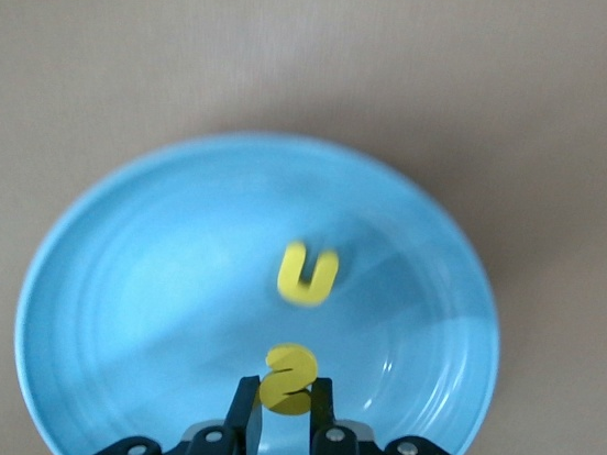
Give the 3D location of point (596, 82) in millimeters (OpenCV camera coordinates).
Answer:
(119, -58, 171)

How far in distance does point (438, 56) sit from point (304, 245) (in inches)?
3.61

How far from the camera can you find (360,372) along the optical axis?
0.195 m

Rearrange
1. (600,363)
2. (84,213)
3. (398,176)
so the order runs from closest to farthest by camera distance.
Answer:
(84,213) < (398,176) < (600,363)

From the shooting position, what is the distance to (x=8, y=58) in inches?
6.45

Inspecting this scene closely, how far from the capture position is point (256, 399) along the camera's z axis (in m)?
0.147

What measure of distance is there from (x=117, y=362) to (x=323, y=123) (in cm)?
13.8

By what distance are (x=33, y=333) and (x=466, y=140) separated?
0.193 meters

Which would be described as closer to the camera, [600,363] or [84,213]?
[84,213]

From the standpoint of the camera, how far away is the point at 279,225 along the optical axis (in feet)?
0.574

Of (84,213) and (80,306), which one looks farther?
(80,306)

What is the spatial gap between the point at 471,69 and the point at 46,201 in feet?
0.594

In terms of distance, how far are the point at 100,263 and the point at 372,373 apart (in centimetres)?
12.8

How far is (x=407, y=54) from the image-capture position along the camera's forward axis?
0.166 m

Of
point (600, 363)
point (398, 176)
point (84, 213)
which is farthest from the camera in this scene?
point (600, 363)

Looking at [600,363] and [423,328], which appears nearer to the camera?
[423,328]

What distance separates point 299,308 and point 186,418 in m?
0.078

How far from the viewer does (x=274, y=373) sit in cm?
14.8

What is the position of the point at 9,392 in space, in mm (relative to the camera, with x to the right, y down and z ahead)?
(-141, 80, 203)

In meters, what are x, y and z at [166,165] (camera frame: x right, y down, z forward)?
(-0.049, -0.022, 0.154)

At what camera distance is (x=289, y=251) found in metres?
0.175

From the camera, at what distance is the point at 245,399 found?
14.1 centimetres

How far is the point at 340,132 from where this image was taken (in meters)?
0.173
